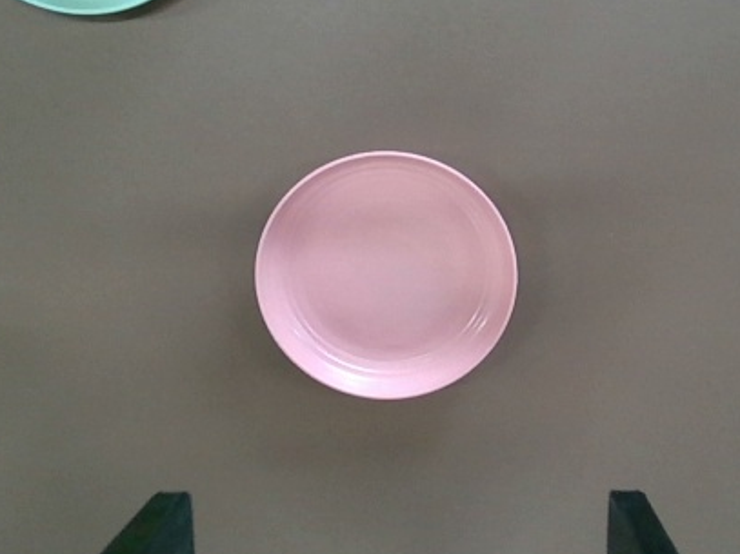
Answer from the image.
- If you measured straight from point (240, 404) to point (15, 336) with a ruler, what would you get? Answer in a sentence.
- It comes to 7.2in.
- Where along the depth axis is point (240, 404), counting from the camera? Tell me briefly.
- Looks like 23.7in.
- Between point (620, 251) and point (562, 442), what's the distance? Tell me briefly.
- About 6.9in apart.
- Estimate depth: point (562, 442). Tell me briefly.
- 23.6in.
- camera to point (559, 251) distance pls
Tell me briefly.
- 21.6in, roughly.
- distance camera point (130, 280)
Tell me briefly.
- Close to 22.6in.
- For this image, determine the depth of point (184, 267). Tell me briefly.
- About 22.4in.
- Depth of point (620, 251) from the viewer? Tell me briefly.
- About 21.5in.
